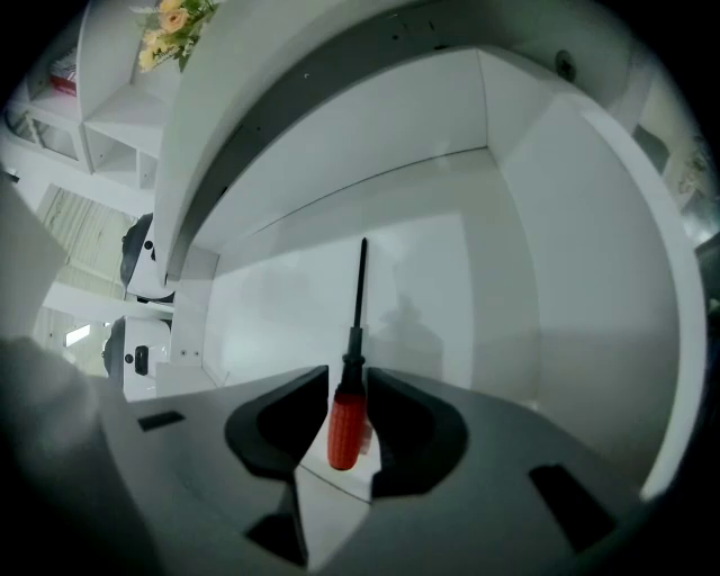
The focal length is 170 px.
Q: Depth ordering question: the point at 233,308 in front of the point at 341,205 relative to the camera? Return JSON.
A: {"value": false}
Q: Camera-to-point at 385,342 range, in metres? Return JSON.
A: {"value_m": 0.110}
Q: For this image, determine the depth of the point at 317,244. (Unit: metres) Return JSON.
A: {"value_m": 0.164}
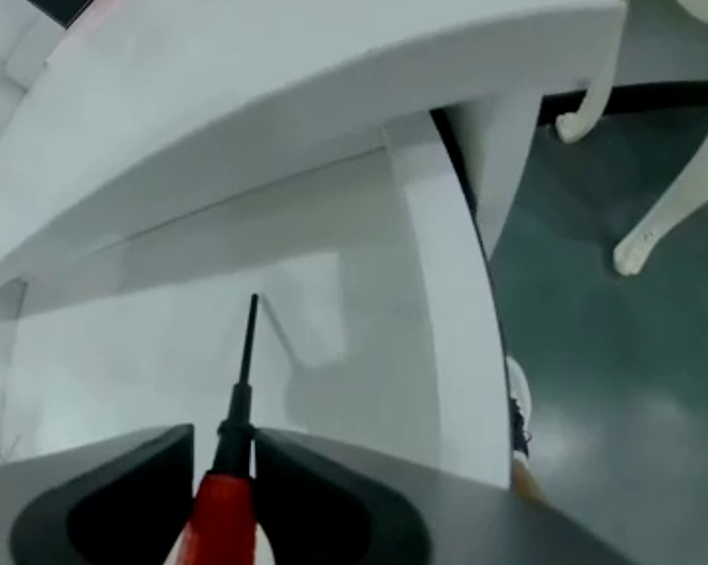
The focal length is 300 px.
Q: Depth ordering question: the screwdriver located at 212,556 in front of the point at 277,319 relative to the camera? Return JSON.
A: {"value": true}
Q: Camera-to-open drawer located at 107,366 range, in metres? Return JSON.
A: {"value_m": 0.190}
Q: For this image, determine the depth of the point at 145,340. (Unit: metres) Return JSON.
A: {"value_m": 0.188}
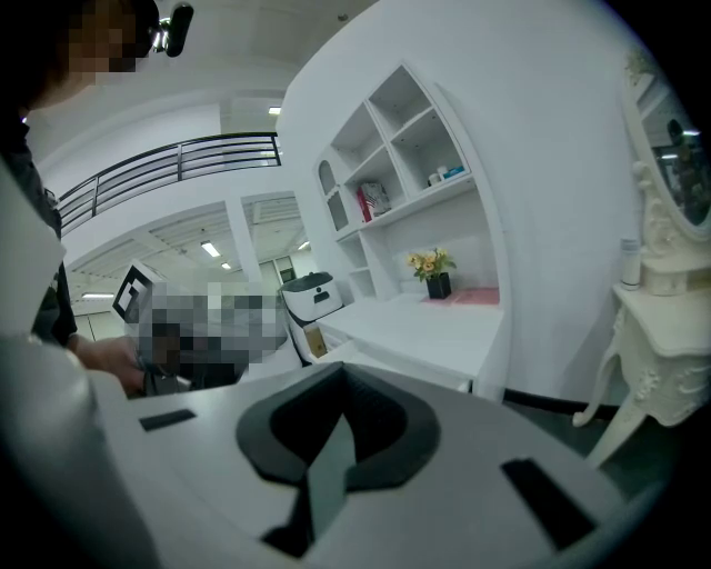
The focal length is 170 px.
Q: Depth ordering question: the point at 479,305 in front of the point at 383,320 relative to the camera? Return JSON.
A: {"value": true}
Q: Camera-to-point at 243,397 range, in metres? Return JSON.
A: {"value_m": 0.057}
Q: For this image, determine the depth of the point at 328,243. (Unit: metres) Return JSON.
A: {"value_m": 1.884}
